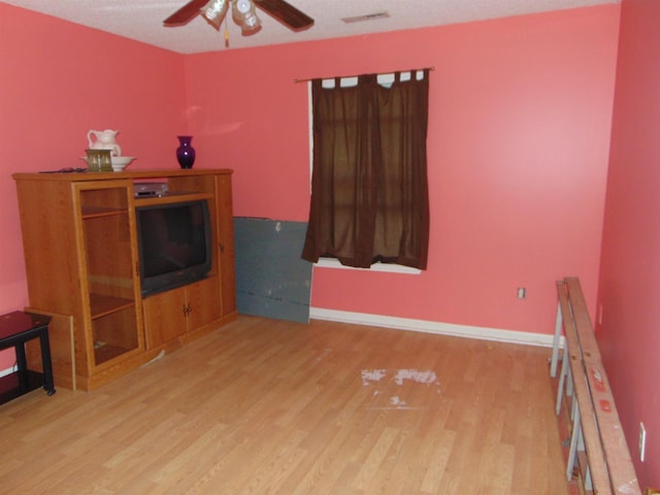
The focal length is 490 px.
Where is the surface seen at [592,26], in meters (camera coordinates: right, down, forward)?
(1.87, -1.58, 3.52)

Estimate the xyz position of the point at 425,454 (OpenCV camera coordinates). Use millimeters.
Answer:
(502, 1088, 2594)

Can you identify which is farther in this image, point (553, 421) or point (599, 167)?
point (599, 167)

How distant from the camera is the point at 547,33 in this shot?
12.0 feet

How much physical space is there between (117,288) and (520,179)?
10.5 feet

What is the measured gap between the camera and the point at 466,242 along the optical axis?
4137 millimetres

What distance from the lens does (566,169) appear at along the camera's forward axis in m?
3.74

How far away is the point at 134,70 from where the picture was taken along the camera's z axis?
4.31m

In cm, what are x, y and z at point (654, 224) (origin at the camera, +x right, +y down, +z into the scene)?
(141, -10, 214)

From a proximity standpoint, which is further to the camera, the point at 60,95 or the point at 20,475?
the point at 60,95

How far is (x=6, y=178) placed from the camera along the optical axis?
3328mm

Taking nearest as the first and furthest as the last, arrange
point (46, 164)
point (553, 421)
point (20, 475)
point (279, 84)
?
point (20, 475), point (553, 421), point (46, 164), point (279, 84)

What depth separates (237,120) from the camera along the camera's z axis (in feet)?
15.8

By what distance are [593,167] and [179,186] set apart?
3396 mm

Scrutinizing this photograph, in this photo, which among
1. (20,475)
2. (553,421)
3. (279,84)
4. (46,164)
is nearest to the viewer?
(20,475)

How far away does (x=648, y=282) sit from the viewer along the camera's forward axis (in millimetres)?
2162

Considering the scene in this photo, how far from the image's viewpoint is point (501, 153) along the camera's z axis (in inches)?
154

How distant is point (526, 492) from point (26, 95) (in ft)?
12.8

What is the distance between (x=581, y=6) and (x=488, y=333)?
2578mm

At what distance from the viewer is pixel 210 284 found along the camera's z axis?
4383 mm

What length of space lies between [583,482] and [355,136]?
9.89ft

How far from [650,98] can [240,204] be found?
11.7 feet

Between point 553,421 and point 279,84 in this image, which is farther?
point 279,84
